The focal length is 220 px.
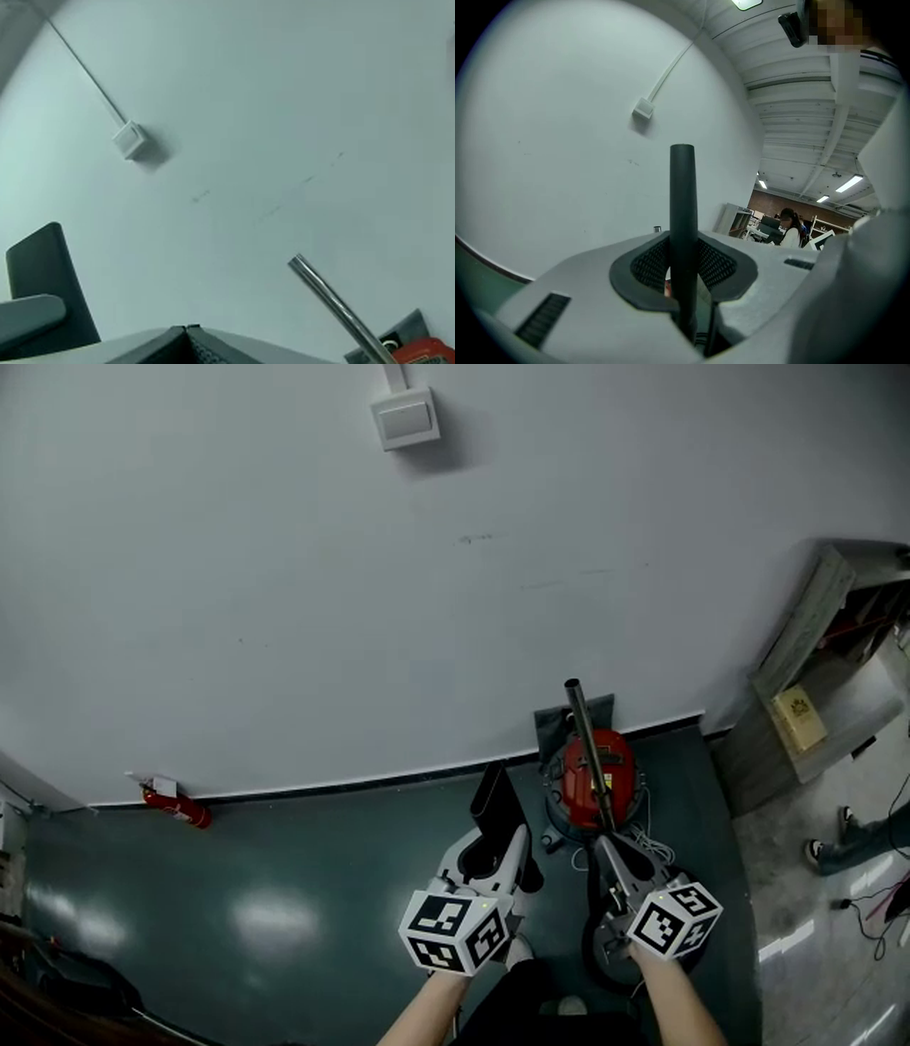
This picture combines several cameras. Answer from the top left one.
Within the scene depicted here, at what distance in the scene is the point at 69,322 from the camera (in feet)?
0.433

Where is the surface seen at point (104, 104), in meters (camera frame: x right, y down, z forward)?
(-0.412, -0.279, 0.682)

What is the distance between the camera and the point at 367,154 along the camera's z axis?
0.576m

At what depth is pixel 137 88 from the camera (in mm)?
669

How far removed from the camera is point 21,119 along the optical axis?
2.499ft

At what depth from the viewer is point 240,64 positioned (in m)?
0.627

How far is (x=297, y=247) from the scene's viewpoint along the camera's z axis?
0.596 meters

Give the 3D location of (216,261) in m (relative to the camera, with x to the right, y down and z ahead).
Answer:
(-0.028, 0.235, 0.627)

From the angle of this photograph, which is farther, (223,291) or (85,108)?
(85,108)

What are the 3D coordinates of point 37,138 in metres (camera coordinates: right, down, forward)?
(-0.796, -0.213, 0.740)

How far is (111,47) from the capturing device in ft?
2.252

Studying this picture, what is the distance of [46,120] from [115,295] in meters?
0.774

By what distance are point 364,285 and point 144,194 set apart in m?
0.717

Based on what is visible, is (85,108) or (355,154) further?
(85,108)

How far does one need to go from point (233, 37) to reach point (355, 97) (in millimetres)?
387

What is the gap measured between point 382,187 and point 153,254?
0.704 m

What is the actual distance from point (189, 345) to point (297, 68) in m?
0.689

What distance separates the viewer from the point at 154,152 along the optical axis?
25.95 inches

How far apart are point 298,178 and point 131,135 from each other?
1.621 feet

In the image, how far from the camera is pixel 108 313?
26.80 inches

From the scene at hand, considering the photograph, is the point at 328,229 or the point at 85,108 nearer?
the point at 328,229
